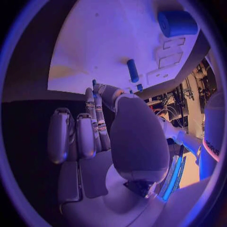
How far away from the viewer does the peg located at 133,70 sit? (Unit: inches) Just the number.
4

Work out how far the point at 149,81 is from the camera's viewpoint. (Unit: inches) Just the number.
10

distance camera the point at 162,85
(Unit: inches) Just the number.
13

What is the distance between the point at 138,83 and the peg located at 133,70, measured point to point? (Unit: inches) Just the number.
6

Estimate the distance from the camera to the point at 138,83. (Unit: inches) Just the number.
9

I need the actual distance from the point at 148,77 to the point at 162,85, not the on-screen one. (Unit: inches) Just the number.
9

